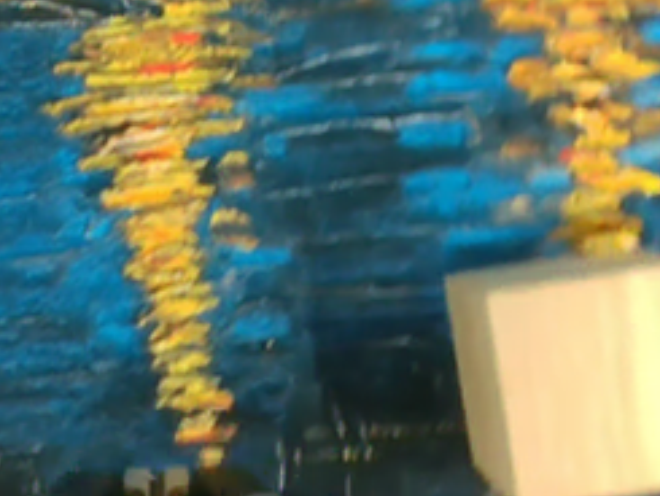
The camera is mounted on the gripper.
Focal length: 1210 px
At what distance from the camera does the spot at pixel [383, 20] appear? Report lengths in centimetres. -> Approximately 40 centimetres
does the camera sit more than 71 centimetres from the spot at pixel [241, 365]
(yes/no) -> No
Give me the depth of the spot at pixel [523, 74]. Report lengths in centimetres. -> Approximately 41 centimetres
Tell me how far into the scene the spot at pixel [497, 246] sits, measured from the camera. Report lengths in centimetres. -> Approximately 41 centimetres
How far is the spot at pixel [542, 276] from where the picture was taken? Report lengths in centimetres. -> Approximately 37 centimetres
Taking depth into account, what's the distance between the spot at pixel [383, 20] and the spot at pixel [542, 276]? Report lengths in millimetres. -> Approximately 99 millimetres
